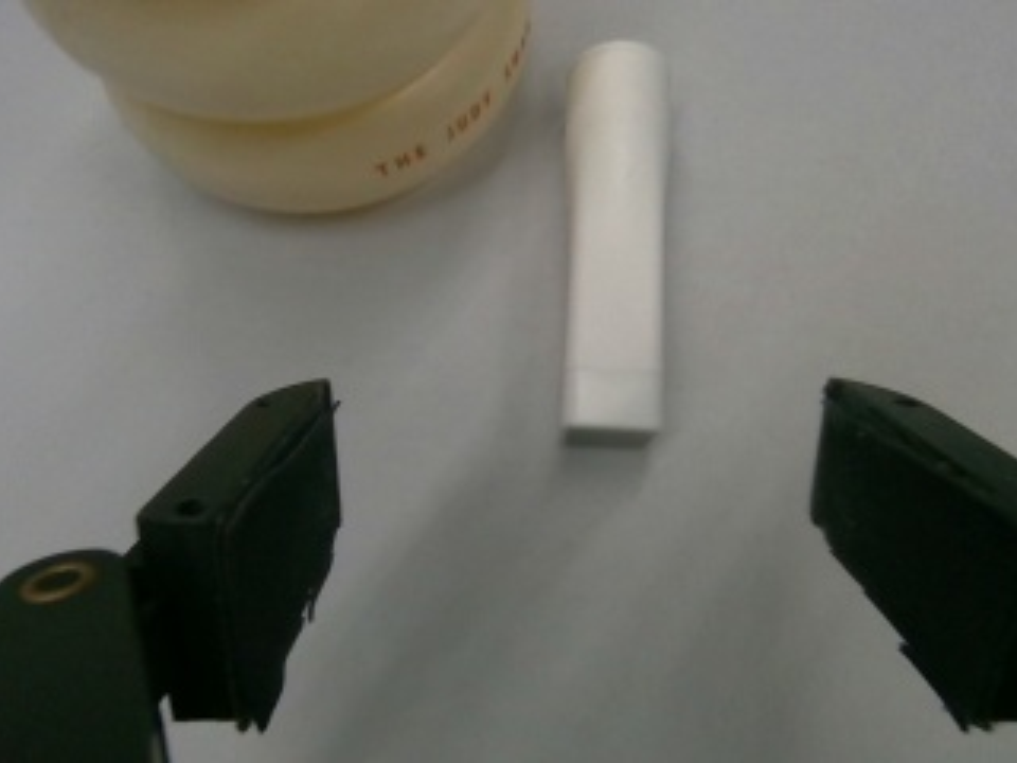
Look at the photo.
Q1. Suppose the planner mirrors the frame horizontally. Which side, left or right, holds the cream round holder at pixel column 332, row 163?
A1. Right.

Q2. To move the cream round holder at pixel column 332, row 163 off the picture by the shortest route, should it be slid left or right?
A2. Left.

